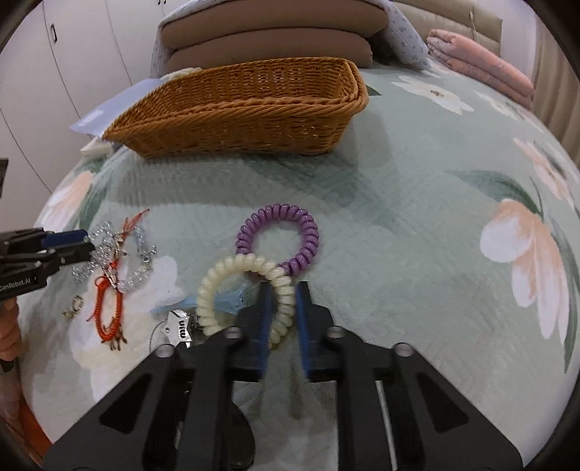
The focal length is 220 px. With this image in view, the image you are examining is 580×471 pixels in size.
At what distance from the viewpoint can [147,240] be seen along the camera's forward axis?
16.2 centimetres

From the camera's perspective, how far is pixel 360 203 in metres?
0.16

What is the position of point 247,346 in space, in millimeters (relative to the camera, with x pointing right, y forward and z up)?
(-13, 75, -43)

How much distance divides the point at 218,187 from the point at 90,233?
15.9 cm

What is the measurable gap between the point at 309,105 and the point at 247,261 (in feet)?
0.35

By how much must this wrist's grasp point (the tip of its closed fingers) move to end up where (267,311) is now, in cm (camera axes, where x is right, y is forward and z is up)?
(-0.8, -3.2, 0.0)

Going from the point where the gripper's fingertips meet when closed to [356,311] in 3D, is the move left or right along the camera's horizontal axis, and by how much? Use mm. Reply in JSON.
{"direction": "right", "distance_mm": 41}

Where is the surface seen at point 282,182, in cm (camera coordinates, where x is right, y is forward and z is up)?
(0.0, 18.2, 4.1)

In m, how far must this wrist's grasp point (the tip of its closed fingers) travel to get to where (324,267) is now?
0.03

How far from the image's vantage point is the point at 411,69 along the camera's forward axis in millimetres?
455

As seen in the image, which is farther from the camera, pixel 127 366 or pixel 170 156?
pixel 170 156

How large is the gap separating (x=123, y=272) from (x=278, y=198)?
0.14 metres

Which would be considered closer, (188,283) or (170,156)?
(188,283)

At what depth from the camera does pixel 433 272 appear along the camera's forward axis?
122mm

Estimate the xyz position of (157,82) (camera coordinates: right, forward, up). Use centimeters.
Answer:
(-30.6, 39.0, 36.7)

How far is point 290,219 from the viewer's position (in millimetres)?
154

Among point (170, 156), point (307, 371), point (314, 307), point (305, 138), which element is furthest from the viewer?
point (170, 156)

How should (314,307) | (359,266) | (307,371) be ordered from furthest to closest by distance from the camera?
(359,266) > (314,307) > (307,371)

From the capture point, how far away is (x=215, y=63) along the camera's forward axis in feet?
1.57

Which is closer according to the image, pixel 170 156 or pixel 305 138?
pixel 305 138

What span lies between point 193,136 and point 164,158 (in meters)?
0.07

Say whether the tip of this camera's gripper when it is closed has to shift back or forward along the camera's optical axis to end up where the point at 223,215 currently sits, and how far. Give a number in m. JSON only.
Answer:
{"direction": "forward", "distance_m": 0.039}

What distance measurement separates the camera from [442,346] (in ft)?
0.31

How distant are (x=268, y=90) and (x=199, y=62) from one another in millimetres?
418

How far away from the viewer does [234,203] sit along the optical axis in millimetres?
173

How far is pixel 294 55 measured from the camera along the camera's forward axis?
1.467ft

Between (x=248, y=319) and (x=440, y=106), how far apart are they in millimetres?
446
